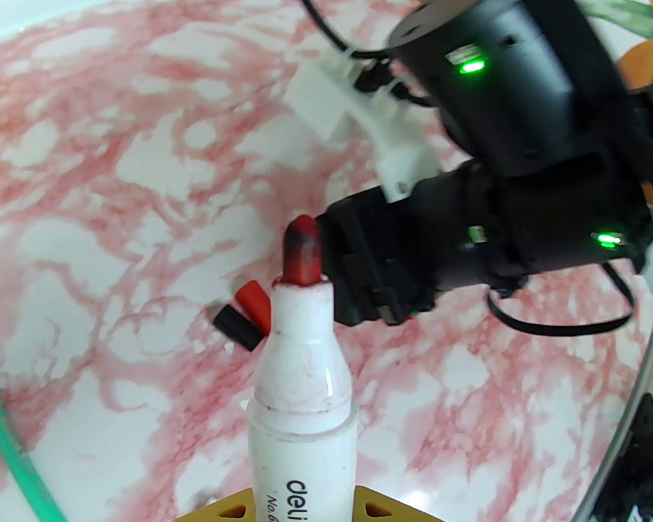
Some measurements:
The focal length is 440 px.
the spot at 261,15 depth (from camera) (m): 0.432
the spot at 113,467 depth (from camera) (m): 0.206
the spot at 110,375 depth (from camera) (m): 0.228
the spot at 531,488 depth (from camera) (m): 0.304
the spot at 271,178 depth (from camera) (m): 0.334
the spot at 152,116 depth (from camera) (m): 0.318
